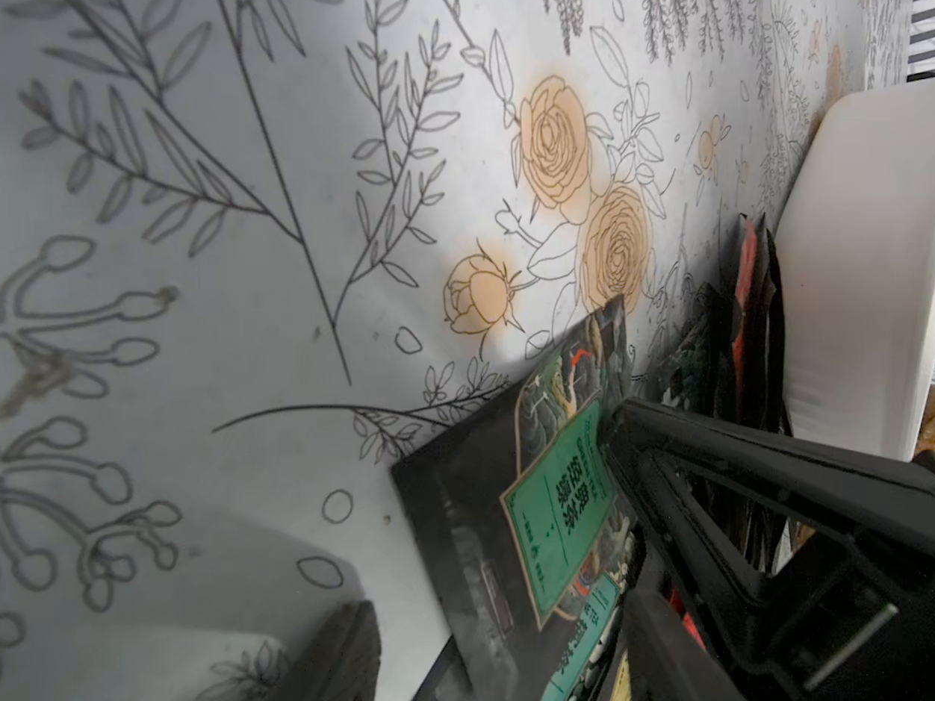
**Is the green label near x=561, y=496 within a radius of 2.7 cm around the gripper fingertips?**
nope

